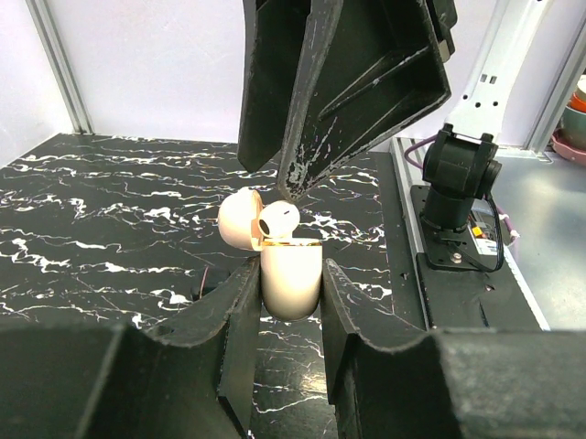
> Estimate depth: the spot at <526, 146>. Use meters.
Close to 0.763m.
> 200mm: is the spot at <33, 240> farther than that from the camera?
Yes
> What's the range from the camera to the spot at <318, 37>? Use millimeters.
About 125mm from the camera.
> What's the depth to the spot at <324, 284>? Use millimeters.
Around 119mm.
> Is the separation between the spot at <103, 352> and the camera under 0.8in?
No
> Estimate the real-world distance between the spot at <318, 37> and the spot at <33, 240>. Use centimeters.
Just about 54.2cm.
